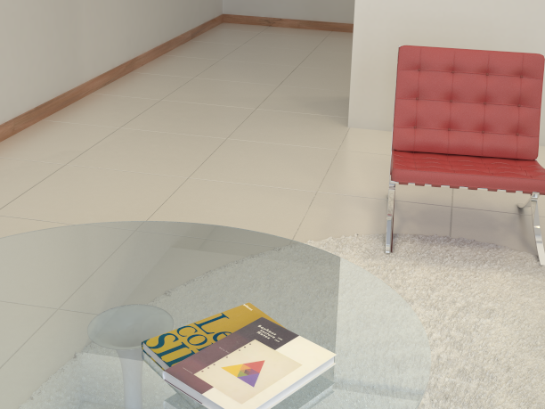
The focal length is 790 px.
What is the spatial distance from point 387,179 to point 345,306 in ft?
6.99

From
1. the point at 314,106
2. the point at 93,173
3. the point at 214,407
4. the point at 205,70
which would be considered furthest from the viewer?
the point at 205,70

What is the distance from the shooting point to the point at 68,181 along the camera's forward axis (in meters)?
4.18

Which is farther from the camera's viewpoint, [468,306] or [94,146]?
[94,146]

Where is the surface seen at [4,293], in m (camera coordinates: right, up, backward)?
(-0.75, -0.24, -2.30)

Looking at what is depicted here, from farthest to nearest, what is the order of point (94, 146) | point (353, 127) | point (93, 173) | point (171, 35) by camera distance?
1. point (171, 35)
2. point (353, 127)
3. point (94, 146)
4. point (93, 173)

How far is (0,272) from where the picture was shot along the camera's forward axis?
7.93ft

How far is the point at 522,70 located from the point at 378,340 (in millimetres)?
2019

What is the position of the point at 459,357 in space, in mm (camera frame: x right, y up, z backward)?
(644, -524, -2734)

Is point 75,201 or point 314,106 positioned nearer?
point 75,201

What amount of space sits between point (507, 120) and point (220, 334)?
6.98ft

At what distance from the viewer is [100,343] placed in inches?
81.8

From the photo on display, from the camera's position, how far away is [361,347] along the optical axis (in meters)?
2.07

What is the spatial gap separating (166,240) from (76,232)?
0.31m

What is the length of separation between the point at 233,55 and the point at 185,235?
466 centimetres

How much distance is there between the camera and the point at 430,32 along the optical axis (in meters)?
4.81

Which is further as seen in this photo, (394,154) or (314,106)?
(314,106)

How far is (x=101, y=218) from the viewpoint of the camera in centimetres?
376

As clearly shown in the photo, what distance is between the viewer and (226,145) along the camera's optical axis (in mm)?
4768

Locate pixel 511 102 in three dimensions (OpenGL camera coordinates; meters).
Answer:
(1.13, 0.48, -3.64)

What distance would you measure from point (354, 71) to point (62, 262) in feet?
9.76

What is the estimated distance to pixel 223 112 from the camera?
541 centimetres

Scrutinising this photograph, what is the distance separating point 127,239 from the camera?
2.63 meters
